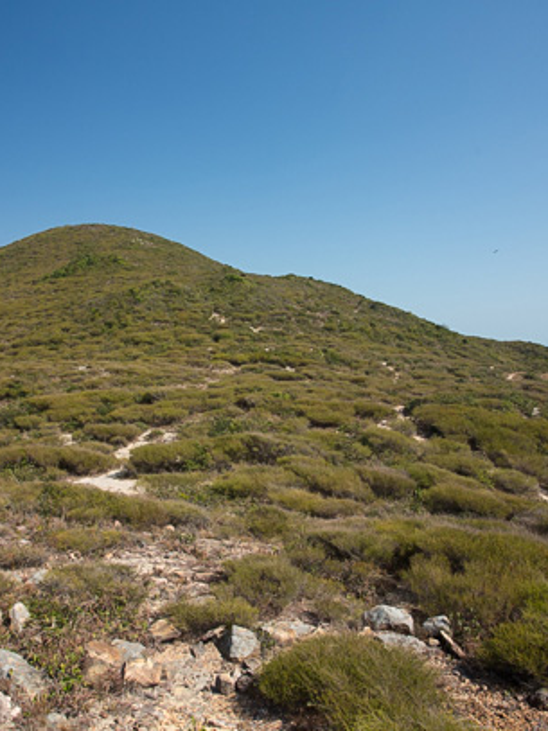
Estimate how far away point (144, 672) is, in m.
3.638
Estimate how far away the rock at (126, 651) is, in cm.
393.7
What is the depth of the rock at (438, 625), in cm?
430.5
